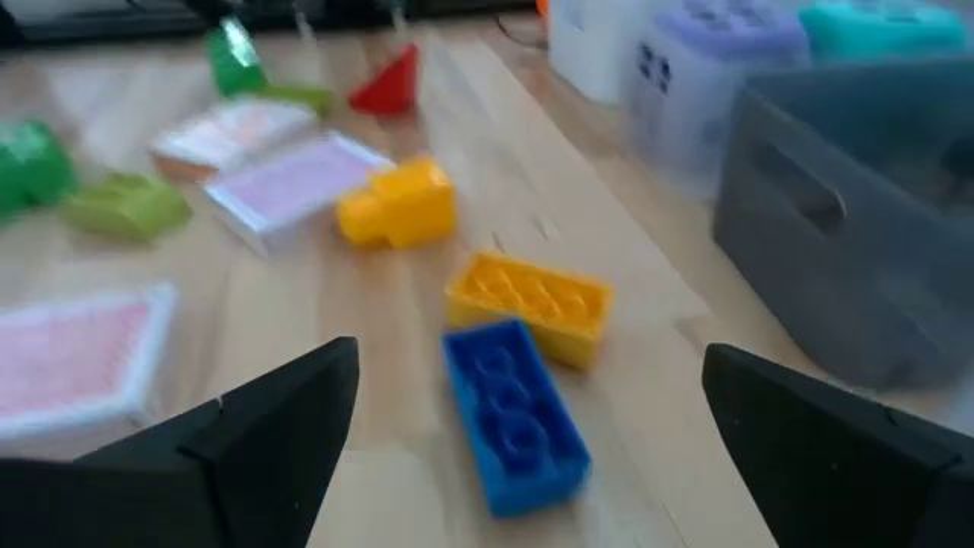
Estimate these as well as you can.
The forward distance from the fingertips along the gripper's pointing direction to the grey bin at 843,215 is 2.9in.
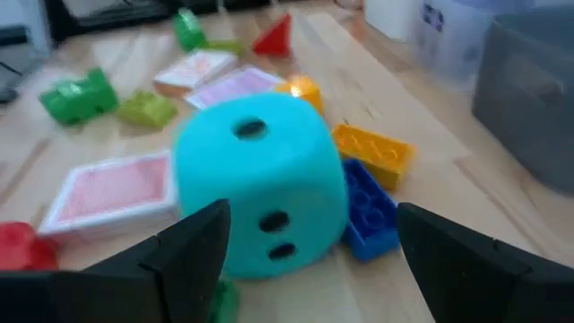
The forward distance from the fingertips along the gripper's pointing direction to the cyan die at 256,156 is 1.0in.
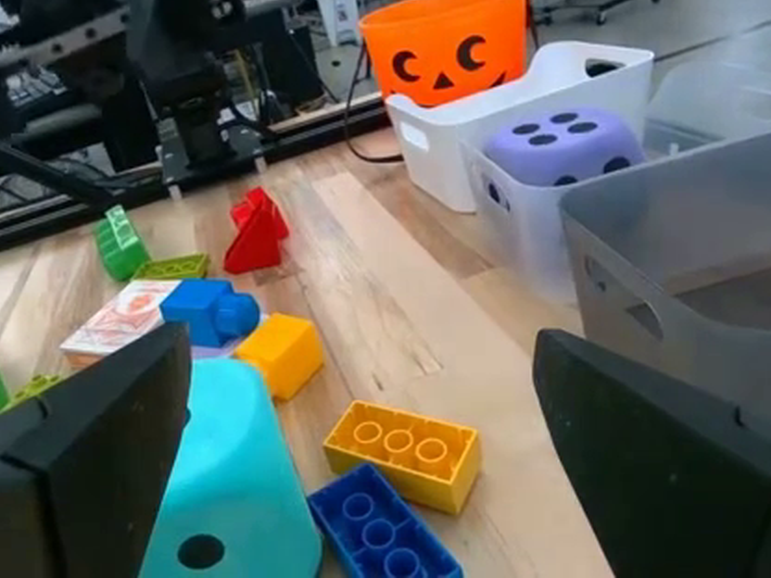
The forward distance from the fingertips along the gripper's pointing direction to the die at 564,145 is 10.5in.
